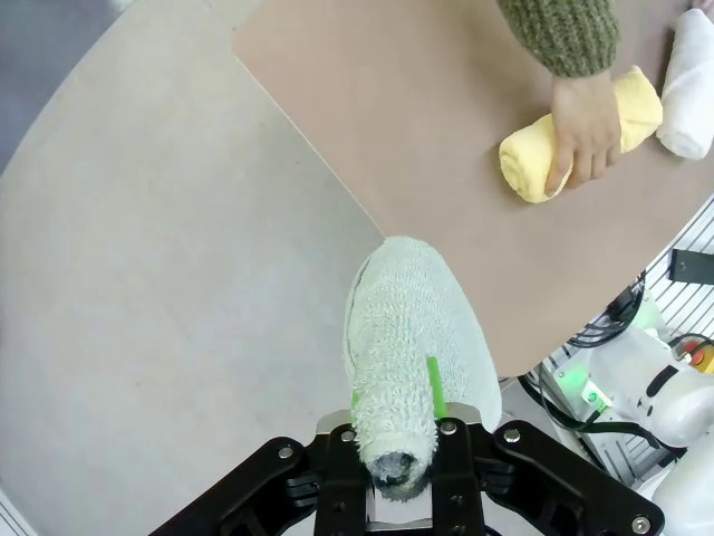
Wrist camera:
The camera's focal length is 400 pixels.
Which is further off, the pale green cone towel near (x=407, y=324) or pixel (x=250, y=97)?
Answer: pixel (x=250, y=97)
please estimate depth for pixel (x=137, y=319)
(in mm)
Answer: 1468mm
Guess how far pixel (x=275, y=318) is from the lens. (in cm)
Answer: 142.1cm
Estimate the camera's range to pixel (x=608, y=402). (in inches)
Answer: 21.3in
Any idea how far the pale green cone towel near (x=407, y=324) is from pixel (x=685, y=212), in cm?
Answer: 54.3cm
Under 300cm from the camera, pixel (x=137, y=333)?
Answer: yes
